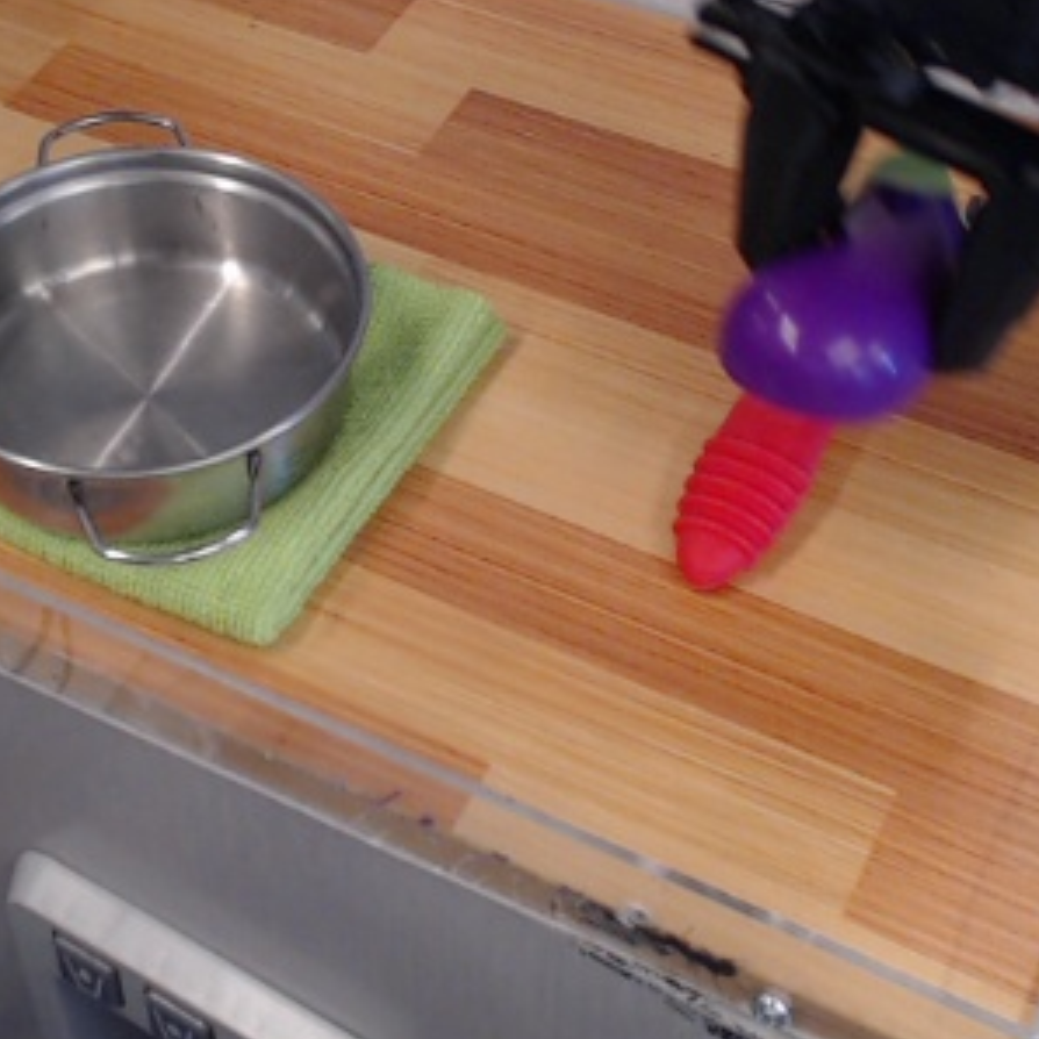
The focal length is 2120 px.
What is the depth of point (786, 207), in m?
0.405
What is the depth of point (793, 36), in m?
0.392
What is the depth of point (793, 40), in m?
0.392
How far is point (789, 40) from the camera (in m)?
0.392
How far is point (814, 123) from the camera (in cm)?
39.1
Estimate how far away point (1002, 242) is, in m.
0.380
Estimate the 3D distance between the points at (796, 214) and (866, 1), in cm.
4.9
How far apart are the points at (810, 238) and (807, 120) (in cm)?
4.1
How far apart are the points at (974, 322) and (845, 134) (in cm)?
4.6
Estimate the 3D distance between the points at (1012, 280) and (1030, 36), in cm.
4.6
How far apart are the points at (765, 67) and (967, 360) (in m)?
0.067
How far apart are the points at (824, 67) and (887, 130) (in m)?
0.017
